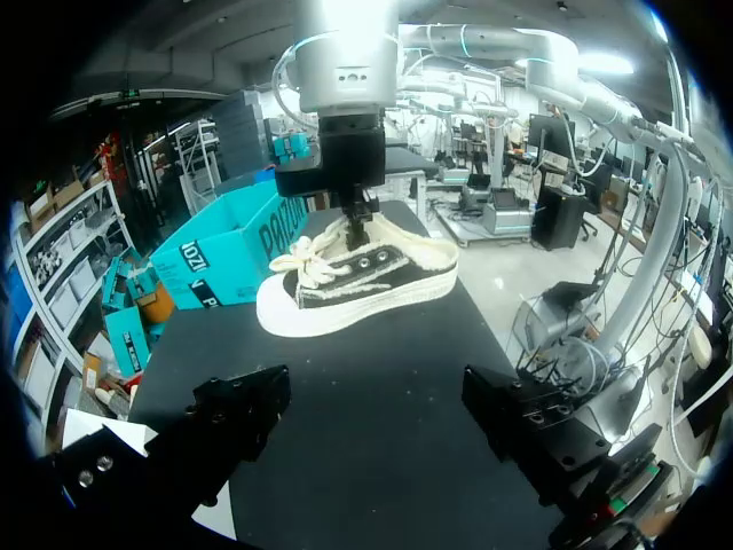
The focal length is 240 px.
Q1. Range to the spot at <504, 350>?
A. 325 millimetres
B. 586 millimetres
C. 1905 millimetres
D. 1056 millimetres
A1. D. 1056 millimetres

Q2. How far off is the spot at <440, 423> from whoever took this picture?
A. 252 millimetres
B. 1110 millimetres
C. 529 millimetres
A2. A. 252 millimetres

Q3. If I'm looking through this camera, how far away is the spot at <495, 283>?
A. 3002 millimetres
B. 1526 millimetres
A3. B. 1526 millimetres

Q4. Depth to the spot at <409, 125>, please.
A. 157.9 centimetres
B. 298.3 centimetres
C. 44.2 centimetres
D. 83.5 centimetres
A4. B. 298.3 centimetres

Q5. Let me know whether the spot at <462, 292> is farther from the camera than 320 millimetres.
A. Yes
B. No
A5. A. Yes

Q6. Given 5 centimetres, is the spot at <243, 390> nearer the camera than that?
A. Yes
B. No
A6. B. No

